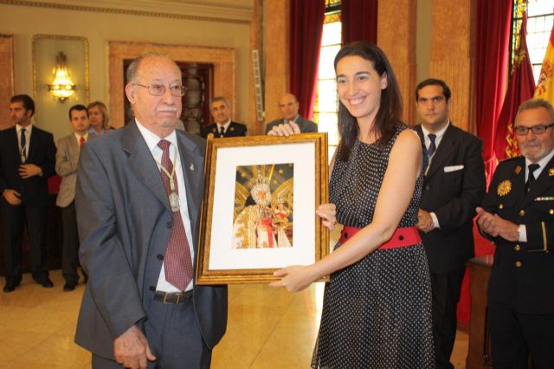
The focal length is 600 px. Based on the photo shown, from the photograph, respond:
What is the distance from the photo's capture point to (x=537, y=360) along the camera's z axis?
9.38ft

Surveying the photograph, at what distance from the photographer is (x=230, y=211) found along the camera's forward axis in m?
2.12

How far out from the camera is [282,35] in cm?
1072

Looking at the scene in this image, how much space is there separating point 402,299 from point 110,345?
1.01m

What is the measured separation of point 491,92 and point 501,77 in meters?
0.22

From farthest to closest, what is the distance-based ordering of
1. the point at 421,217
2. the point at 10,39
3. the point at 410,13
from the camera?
1. the point at 10,39
2. the point at 410,13
3. the point at 421,217

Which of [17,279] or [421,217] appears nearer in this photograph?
[421,217]

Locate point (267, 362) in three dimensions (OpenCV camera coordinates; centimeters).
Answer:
(-7, 123, 418)

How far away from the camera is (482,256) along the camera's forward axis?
3.87 m

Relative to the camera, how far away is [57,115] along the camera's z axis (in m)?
10.3

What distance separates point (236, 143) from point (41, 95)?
892 centimetres

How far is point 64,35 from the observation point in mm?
10281

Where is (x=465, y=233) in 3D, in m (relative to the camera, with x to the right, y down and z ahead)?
(1.16, 0.30, 3.71)

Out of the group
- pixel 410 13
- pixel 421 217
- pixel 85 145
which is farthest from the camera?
pixel 410 13

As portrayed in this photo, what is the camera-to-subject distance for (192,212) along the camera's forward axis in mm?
2123

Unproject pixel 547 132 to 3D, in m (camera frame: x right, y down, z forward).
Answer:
(1.32, -0.26, 2.95)

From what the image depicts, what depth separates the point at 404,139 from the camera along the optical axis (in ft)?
6.68

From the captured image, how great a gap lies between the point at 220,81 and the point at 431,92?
8.31 metres

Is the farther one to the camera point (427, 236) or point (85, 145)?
point (427, 236)

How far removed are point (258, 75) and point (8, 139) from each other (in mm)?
5825

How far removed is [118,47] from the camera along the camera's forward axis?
1072 centimetres

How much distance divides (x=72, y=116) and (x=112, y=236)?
475 cm

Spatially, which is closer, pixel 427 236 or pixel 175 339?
pixel 175 339
